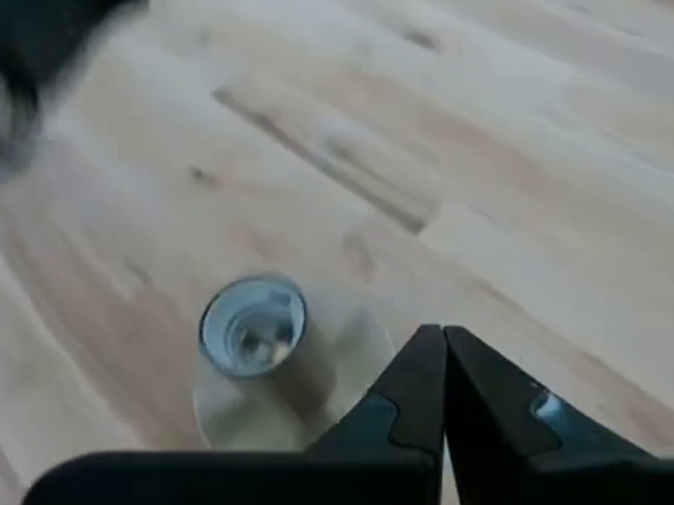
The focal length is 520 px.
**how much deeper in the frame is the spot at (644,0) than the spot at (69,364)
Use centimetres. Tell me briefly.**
8.1 cm.

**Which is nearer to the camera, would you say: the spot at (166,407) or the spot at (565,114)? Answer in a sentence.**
It's the spot at (166,407).

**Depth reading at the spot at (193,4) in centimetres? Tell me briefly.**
Close to 45.1 cm.

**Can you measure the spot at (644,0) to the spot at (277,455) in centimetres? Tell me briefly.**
Close to 46.0 cm.

